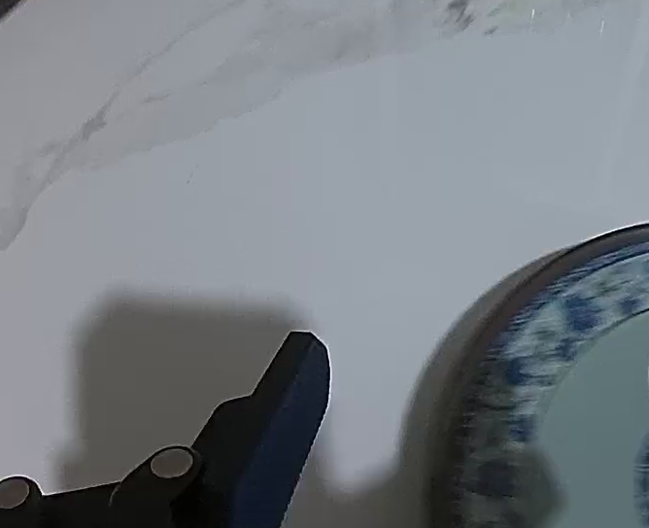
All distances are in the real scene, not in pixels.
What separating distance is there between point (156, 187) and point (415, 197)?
12.4 centimetres

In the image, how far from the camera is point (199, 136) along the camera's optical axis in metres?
0.295

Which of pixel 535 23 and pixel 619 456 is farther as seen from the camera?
pixel 535 23

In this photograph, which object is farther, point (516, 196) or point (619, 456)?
point (516, 196)

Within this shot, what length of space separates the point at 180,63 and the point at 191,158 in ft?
0.271

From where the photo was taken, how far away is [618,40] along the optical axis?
0.965 feet

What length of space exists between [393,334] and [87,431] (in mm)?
125

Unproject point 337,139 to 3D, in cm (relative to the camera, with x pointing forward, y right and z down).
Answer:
(27.8, 0.5, -5.8)

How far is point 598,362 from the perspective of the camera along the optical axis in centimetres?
18.6

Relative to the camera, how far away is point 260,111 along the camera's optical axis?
0.981 ft

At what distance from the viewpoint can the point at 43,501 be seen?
82 millimetres

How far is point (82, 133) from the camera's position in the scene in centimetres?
31.3

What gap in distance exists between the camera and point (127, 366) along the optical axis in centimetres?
22.8

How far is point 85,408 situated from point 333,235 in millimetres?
125

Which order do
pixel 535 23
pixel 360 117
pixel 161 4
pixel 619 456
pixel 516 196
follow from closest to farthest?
pixel 619 456
pixel 516 196
pixel 360 117
pixel 535 23
pixel 161 4

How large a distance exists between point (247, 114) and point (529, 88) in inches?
5.71

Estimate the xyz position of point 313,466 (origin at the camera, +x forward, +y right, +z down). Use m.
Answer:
(0.195, -0.006, 0.068)

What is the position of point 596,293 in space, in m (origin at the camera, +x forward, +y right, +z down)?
(0.194, 0.094, 0.012)

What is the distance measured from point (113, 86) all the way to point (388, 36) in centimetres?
16.8

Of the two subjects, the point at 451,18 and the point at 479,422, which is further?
the point at 451,18

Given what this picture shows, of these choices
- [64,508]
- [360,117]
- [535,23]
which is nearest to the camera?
[64,508]

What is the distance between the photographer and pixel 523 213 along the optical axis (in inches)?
9.34

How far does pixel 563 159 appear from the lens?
25.0 centimetres
